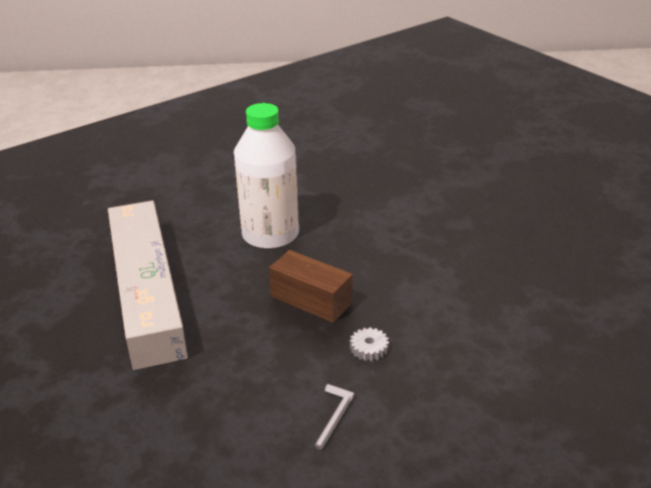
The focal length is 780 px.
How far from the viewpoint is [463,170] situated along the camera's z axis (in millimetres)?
918

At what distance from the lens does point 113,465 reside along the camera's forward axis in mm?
580

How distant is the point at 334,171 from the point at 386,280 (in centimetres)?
21.2

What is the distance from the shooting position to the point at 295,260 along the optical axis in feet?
2.379

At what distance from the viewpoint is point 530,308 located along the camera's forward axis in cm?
71.7

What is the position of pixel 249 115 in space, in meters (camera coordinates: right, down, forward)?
(-0.072, -0.121, 0.734)

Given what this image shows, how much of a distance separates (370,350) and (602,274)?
25.3cm

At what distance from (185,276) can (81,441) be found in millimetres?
209

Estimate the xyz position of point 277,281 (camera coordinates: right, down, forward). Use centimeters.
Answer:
(-4.4, 3.5, 72.0)

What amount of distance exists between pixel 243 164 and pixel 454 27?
67.7cm

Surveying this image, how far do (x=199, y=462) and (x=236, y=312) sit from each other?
171 mm

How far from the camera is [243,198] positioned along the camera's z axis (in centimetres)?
77.6

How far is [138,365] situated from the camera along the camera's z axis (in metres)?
0.658

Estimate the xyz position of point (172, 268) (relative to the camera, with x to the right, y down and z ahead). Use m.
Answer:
(-0.151, 0.024, 0.774)

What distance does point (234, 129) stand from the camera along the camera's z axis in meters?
1.013

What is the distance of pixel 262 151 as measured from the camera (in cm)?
74.2

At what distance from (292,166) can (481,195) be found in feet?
0.768

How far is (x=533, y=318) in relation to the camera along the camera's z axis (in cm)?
70.6
